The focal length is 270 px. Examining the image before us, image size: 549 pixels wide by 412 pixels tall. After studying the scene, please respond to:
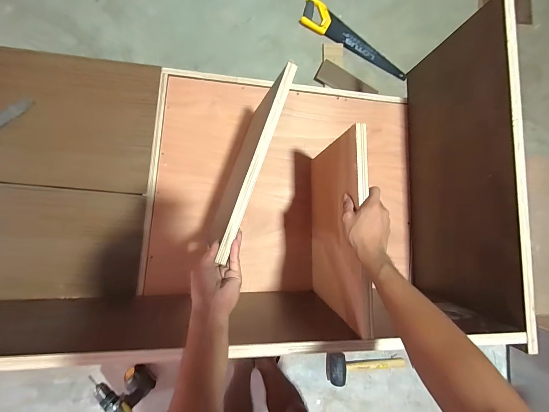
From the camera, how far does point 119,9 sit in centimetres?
111.2

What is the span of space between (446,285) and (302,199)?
17.65 inches

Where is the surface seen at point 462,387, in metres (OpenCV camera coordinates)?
(0.186, 0.180, 0.276)

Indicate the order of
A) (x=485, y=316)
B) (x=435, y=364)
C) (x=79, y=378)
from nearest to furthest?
1. (x=435, y=364)
2. (x=485, y=316)
3. (x=79, y=378)

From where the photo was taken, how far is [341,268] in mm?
595

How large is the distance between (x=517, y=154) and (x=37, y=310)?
1.173 metres

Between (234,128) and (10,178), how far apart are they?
677 mm

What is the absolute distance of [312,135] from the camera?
2.805ft

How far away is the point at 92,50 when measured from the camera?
3.646 feet

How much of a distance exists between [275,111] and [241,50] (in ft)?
2.859

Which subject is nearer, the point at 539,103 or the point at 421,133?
the point at 421,133

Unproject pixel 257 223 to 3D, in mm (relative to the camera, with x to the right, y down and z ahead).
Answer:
(-53, 52, 805)

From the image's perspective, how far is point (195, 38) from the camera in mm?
1165

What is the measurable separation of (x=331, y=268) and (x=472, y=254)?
1.074 feet

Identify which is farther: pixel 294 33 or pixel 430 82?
pixel 294 33

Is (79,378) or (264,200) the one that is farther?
(79,378)

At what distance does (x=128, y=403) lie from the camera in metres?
0.917

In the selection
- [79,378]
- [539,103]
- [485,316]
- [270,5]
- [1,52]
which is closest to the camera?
[485,316]

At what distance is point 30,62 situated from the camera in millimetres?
754

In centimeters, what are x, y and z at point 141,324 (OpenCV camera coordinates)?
(-43.6, 38.8, 87.7)

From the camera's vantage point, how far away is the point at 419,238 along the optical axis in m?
0.838

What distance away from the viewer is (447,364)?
0.293 metres

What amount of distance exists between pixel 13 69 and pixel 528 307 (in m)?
1.411
